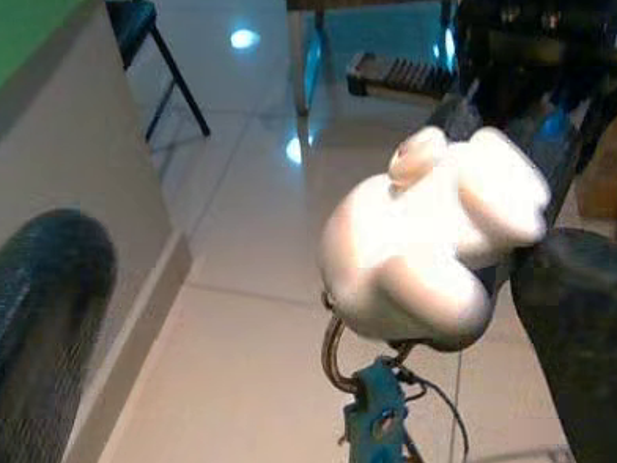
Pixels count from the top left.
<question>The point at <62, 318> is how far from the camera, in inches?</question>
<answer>3 in.</answer>
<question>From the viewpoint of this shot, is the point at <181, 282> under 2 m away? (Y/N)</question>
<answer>Y.</answer>
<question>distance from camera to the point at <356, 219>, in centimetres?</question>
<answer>13 cm.</answer>
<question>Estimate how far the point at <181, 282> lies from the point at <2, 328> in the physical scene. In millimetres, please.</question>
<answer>1110 mm.</answer>
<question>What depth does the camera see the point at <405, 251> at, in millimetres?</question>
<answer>114 mm.</answer>
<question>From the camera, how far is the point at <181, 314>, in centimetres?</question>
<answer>112 cm.</answer>
